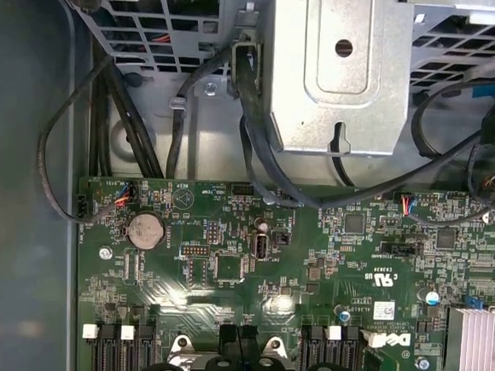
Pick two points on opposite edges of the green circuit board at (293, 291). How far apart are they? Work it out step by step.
Real size ≈ 25.2 cm
Edges: (77, 277), (489, 305)
Size in the image = √((489 − 77)² + (305 − 277)²) = 413 px
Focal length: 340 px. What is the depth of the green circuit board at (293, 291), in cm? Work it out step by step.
Distance from the camera = focal length × real size / size in the image = 340 × 25.2 / 413 = 20.7 cm
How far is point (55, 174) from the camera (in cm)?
16.7
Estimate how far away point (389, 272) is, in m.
0.205
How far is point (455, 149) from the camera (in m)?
0.183
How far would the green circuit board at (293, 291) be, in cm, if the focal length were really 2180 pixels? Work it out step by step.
Distance from the camera = focal length × real size / size in the image = 2180 × 25.2 / 413 = 133.0 cm
